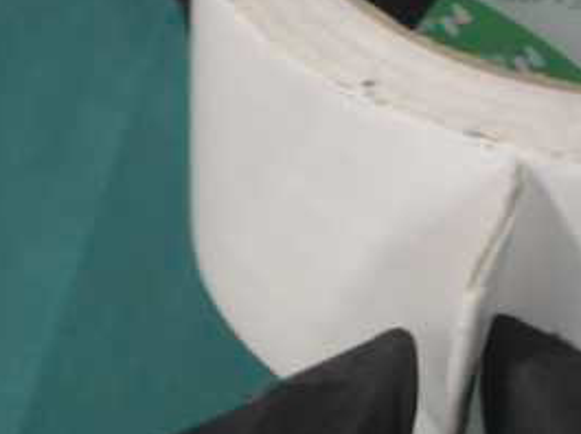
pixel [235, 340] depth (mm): 359
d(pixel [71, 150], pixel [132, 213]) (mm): 29
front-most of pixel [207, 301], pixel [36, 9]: pixel [207, 301]
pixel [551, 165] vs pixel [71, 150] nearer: pixel [551, 165]
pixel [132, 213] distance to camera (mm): 387
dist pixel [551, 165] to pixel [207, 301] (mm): 222
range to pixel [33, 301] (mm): 364
